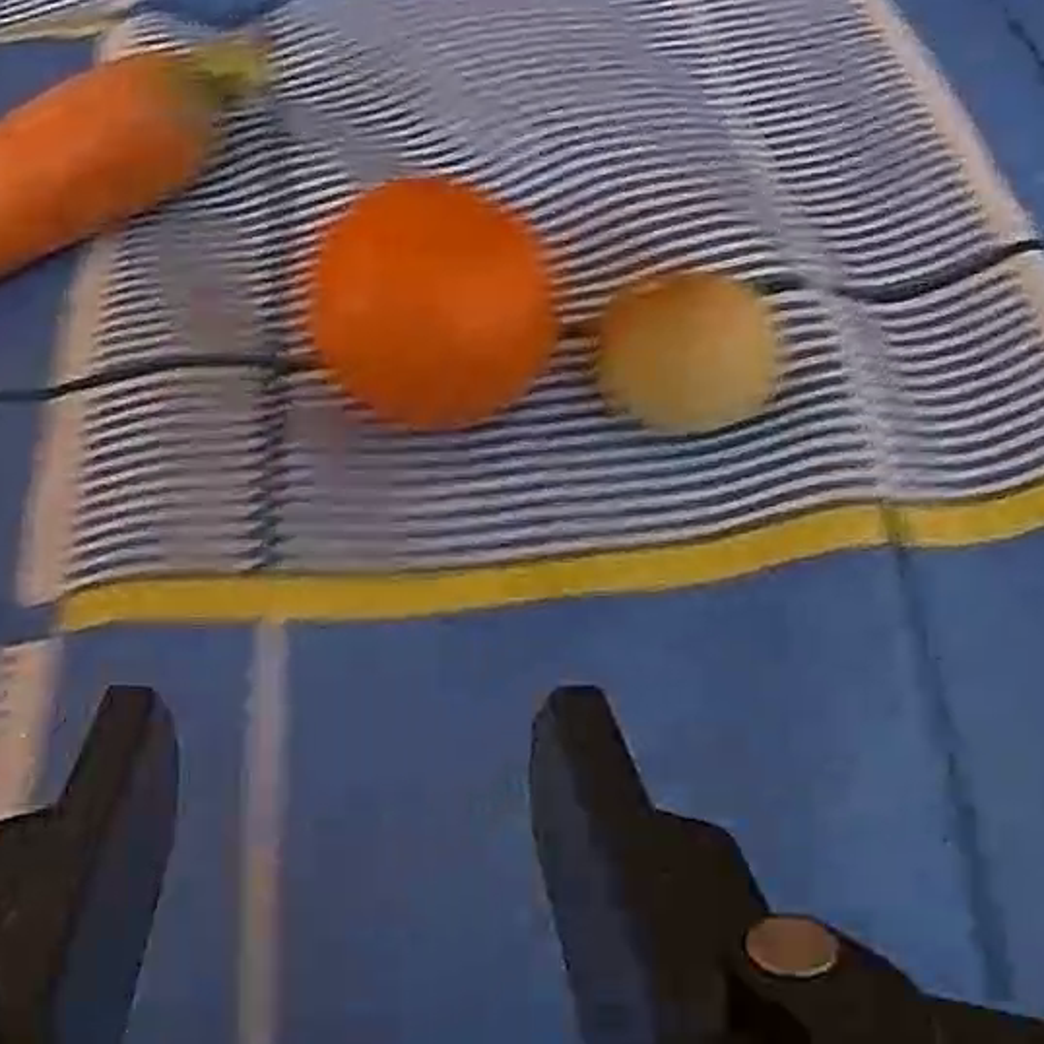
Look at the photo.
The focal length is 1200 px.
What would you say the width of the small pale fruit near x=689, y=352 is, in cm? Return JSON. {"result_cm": 2.9}
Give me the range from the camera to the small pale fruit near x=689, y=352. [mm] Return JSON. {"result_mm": 168}
